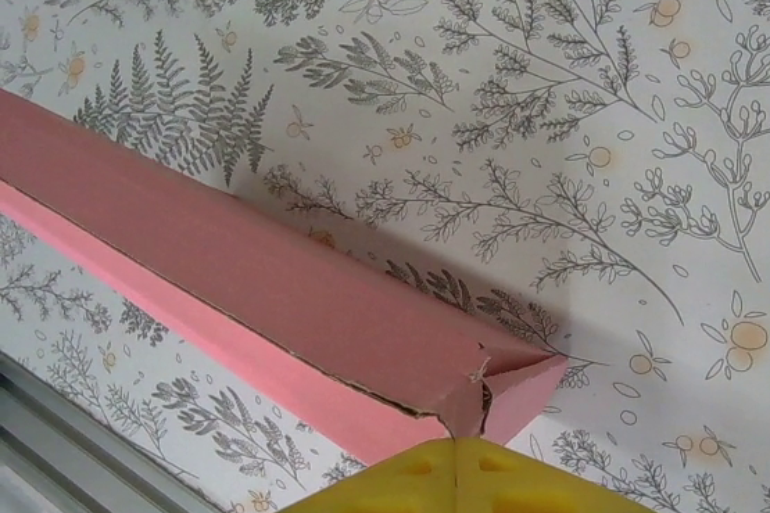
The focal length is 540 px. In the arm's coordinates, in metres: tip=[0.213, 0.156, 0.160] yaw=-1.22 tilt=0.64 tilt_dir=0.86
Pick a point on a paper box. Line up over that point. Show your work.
Paper box: pixel (383, 366)
Going straight down, the gripper lands at: (568, 375)
Error right in the image: about -0.017 m
Error up in the image: about 0.016 m
Image right, in the arm's axes = (cos(yaw), sin(yaw)) = (cos(-1.22), sin(-1.22)) = (0.344, -0.939)
Image up, in the arm's axes = (-sin(yaw), cos(yaw)) = (0.939, 0.344)
Move = error right * image right + error up * image up = -0.017 * (0.344, -0.939) + 0.016 * (0.939, 0.344) = (0.009, 0.021) m
Goal = tip + move = (0.213, 0.156) + (0.009, 0.021) = (0.222, 0.177) m
Length of the move = sqrt(0.009^2 + 0.021^2) = 0.023 m
Lined up to begin with (within 0.02 m)? 0.023 >= 0.02, so no
